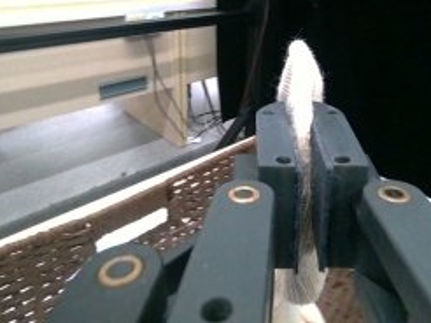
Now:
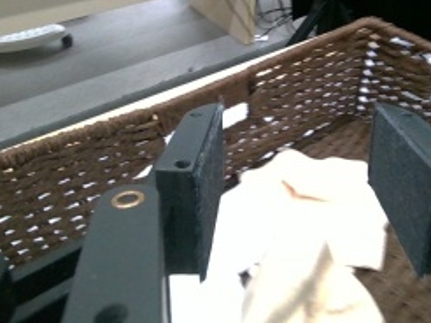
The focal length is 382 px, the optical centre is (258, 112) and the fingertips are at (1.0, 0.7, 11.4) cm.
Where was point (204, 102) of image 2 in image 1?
[129, 210]
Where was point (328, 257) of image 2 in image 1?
out of view
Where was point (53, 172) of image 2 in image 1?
out of view
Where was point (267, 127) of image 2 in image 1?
[184, 227]
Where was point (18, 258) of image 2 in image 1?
out of view
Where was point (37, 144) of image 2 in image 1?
out of view
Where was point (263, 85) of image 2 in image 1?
[180, 192]
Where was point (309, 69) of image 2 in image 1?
[217, 177]
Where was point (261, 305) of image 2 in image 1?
out of view
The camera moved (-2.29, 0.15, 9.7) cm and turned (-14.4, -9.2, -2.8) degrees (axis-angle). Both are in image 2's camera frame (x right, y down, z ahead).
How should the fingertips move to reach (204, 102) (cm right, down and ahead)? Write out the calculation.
Match in image 1: (129, 210)
Lens distortion: small
Corrected for the turn = (129, 210) rotated by (14.4, 9.2, 2.8) degrees = (195, 105)
Parallax in x = 195 − 204 = -9 px, too small to triangulate
Estimated depth ≈ 29.7 cm
Right of the camera = (x − centre x) × depth / focal length = (204 − 258) × 29.7 / 382 = -4.2 cm
Down from the camera = (y − centre y) × depth / focal length = (102 − 112) × 29.7 / 382 = -0.8 cm
Offset = (right, down, depth) − fingertips = (-4.2, -0.8, 29.7) − (1.0, 0.7, 11.4) = (-5.2, -1.5, 18.3) cm
Between the fingers? no
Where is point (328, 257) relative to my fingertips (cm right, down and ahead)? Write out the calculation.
Match in image 1: out of view, so can't triangulate
Estimated depth ≈ 25.3 cm
Right of the camera = (x − centre x) × depth / focal length = (328 − 258) × 25.3 / 382 = 4.6 cm
Down from the camera = (y − centre y) × depth / focal length = (257 − 112) × 25.3 / 382 = 9.6 cm
Offset = (right, down, depth) − fingertips = (4.6, 9.6, 25.3) − (1.0, 0.7, 11.4) = (3.6, 8.9, 13.9) cm
Between the fingers? no
